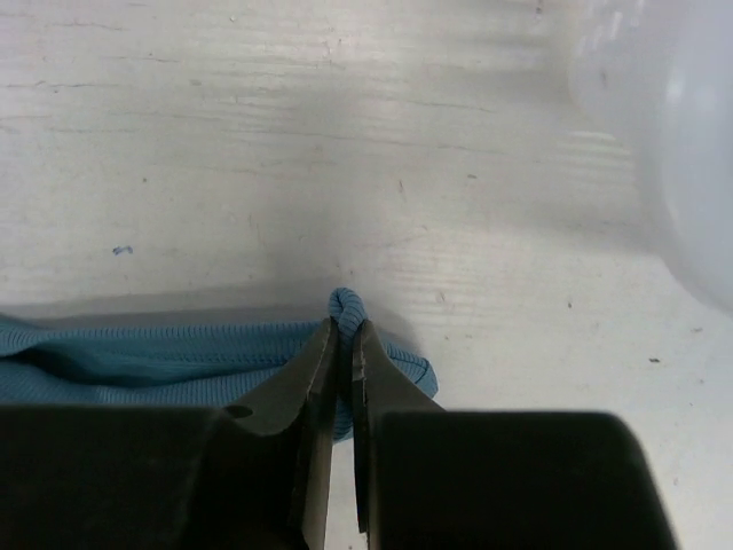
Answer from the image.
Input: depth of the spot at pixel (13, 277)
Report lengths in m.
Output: The depth is 0.161 meters.
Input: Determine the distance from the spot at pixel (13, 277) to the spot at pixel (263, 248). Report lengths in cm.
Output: Estimated: 9.1 centimeters.
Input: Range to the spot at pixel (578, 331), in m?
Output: It's 0.188 meters away.
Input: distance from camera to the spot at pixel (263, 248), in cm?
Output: 16.5 centimeters.
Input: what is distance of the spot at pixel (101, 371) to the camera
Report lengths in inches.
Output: About 6.5 inches.
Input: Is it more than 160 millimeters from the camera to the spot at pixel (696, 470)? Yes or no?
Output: Yes.
